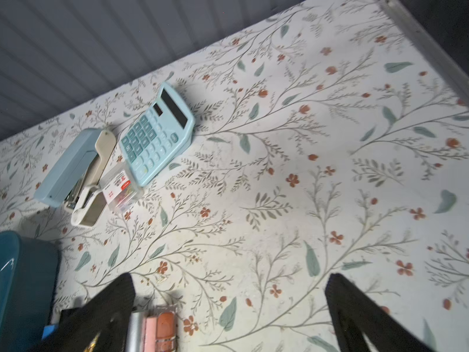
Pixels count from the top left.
The lipsticks at pixel x=155, y=331 within 10 centimeters of the fingers' ends?
A. No
B. Yes
A

